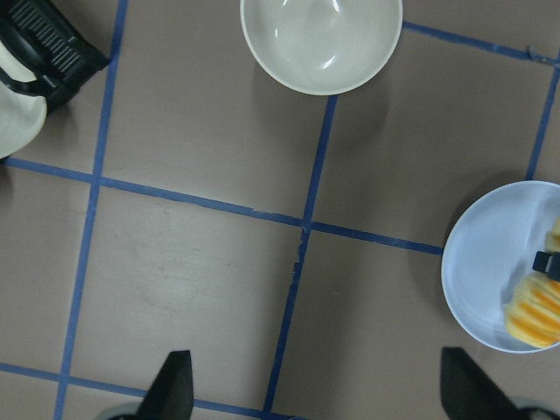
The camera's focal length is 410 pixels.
**Can you tell how far the plate at (482,272) is from the camera? [cm]**
48.0 cm.

